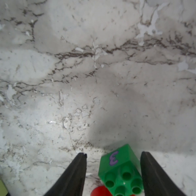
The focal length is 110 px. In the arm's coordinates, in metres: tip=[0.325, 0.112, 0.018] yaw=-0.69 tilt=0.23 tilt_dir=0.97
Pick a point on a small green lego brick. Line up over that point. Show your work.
Small green lego brick: pixel (120, 167)
Where the gripper would land: (111, 160)
Gap right in the picture ≈ 0.007 m
Gap up in the picture ≈ 0.003 m
Picture right, in the arm's axes = (cos(yaw), sin(yaw)) = (cos(-0.69), sin(-0.69)) = (0.771, -0.637)
Picture up, in the arm's axes = (-sin(yaw), cos(yaw)) = (0.637, 0.771)
Move = gap right × picture right + gap up × picture up = 0.007 × (0.771, -0.637) + 0.003 × (0.637, 0.771) = (0.007, -0.002) m
Goal = tip + move = (0.325, 0.112) + (0.007, -0.002) = (0.332, 0.110) m
Distance to move = √(0.007² + (-0.002)²) = 0.007 m
Lined up before moving (within 0.02 m)? 0.007 < 0.02, so yes
